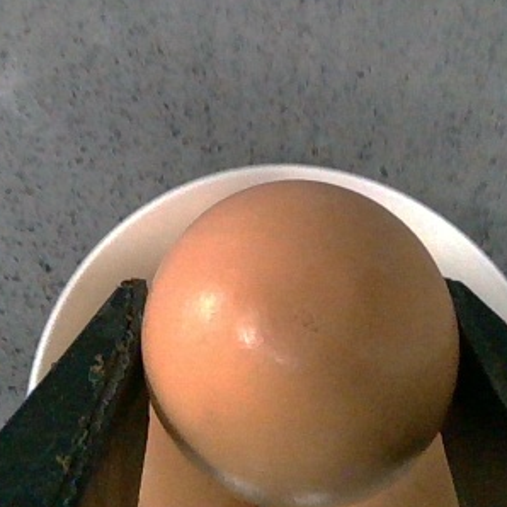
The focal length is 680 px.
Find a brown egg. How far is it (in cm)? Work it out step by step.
Pixel: (300, 330)
Endpoints: (197, 219), (401, 465)
Apparent span = √((401 - 197)² + (465 - 219)²) = 320 px
True span ≈ 3.8 cm
Depth = focal length · true span / apparent span = 680 · 3.8 / 320 = 8.1 cm
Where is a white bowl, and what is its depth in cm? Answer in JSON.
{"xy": [77, 301], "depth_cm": 16.3}
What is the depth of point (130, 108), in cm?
25.1
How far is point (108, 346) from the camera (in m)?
0.08
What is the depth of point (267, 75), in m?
0.26
